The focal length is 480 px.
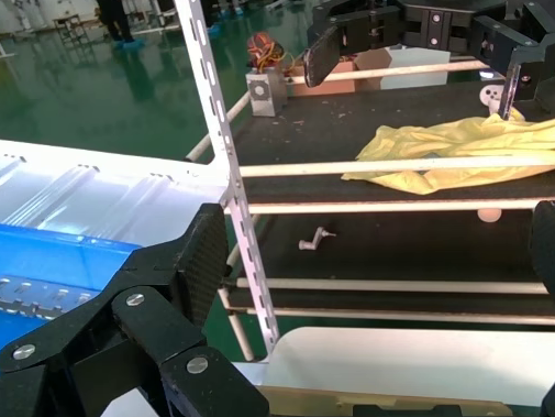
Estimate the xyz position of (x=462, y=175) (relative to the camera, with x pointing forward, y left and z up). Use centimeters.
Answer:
(108.1, -43.7, 7.8)

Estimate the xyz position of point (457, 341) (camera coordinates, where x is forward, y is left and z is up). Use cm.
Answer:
(72.8, -28.5, -21.1)

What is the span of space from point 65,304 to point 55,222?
0.206 m

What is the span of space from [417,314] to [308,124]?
687 millimetres

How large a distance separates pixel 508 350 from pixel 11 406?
0.745 metres

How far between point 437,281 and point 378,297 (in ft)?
0.599

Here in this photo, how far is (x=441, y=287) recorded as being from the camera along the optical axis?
133.0 cm

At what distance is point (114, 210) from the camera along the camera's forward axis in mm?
682

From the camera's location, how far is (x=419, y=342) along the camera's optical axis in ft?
2.447

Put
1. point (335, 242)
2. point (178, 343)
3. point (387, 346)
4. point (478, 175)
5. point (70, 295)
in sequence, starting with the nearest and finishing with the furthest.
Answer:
point (178, 343)
point (70, 295)
point (387, 346)
point (478, 175)
point (335, 242)

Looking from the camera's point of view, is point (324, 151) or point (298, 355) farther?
point (324, 151)

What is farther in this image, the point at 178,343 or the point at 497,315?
the point at 497,315

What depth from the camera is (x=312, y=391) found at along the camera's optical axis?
678mm

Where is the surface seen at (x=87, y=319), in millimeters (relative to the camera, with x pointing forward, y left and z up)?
(111, 40, -24)

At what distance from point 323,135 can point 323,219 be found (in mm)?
320

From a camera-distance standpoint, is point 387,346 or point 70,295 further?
point 387,346

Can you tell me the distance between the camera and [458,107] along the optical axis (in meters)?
1.504

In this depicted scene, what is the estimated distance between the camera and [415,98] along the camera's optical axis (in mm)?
1611

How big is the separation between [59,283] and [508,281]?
1209 millimetres

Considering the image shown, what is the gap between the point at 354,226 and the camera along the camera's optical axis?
1619 millimetres

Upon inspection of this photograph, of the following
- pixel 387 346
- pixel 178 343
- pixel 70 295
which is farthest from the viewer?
pixel 387 346

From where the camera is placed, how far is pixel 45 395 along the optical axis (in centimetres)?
9.4

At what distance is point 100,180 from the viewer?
748 millimetres
